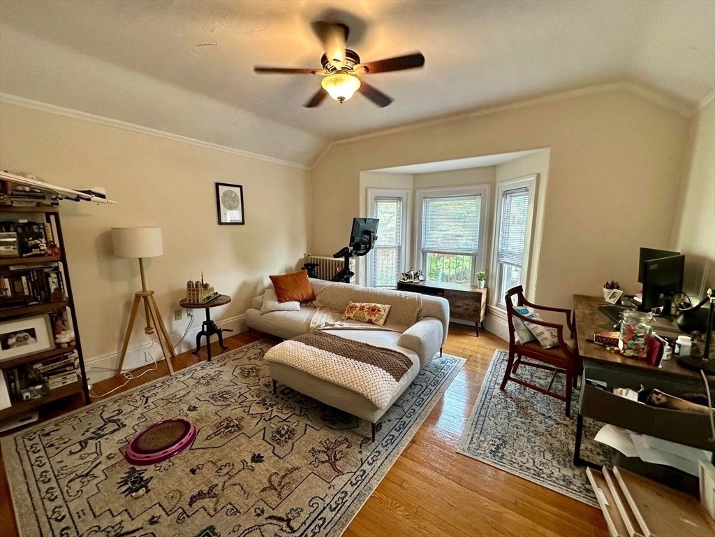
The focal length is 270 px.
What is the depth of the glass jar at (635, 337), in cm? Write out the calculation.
Edge pixels: (635, 311), (635, 357)
True span ~ 27.6 cm
Span in pixels = 357 - 311 = 46 px
Distance = focal length * true span / span in pixels = 270 * 27.6 / 46 = 162.0 cm
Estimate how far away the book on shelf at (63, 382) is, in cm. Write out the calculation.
Edge pixels: (48, 384), (78, 377)
True span ~ 25.5 cm
Span in pixels = sqrt((78 - 48)**2 + (384 - 377)**2) = 31 px
Distance = focal length * true span / span in pixels = 270 * 25.5 / 31 = 222.1 cm
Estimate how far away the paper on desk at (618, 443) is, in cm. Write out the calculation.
Edge pixels: (596, 434), (638, 456)
True span ~ 27.2 cm
Span in pixels = sqrt((638 - 596)**2 + (456 - 434)**2) = 47 px
Distance = focal length * true span / span in pixels = 270 * 27.2 / 47 = 156.3 cm
